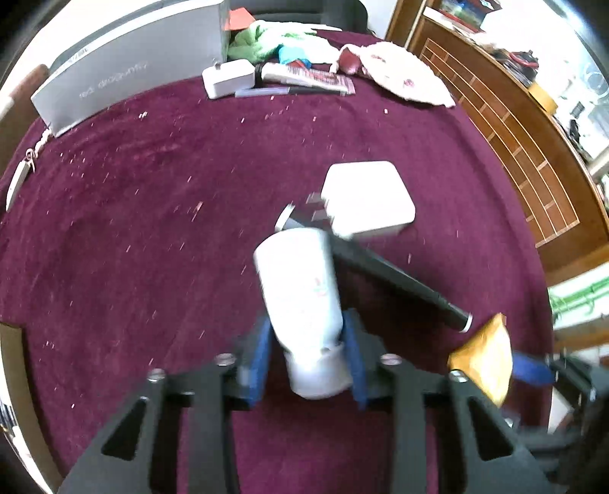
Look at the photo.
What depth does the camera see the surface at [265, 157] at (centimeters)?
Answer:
Maybe 16.2 centimeters.
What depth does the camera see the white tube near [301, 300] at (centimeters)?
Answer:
Maybe 9.6 centimeters.
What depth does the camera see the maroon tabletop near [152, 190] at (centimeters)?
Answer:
Maybe 14.4 centimeters.
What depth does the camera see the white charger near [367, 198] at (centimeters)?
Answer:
Maybe 13.2 centimeters.
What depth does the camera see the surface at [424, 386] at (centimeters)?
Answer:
Maybe 6.4 centimeters.
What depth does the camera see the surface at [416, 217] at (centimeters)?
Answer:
Maybe 16.0 centimeters.
